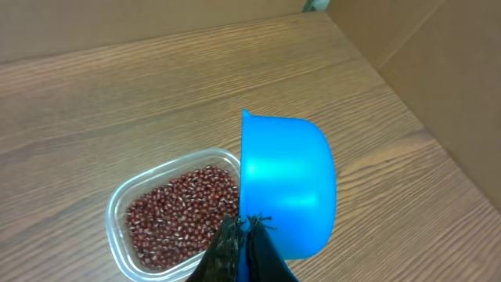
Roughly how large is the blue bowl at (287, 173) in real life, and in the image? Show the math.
Actual span ≈ 6.3 cm
Edge pixels: (286, 258), (290, 118)
Span in pixels = √((290 - 286)² + (258 - 118)²) = 140 px
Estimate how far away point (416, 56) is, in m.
0.496
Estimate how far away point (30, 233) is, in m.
0.291
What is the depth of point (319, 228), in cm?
9.9
